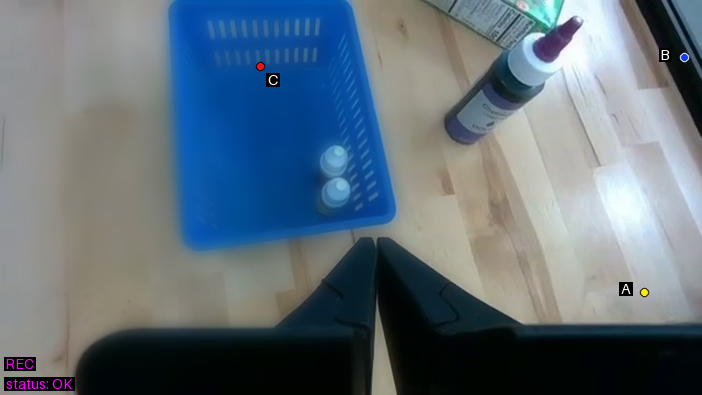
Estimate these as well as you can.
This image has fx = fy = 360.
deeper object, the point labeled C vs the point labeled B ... The point labeled B
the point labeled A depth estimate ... 28.1 centimetres
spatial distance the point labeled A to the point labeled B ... 24.2 centimetres
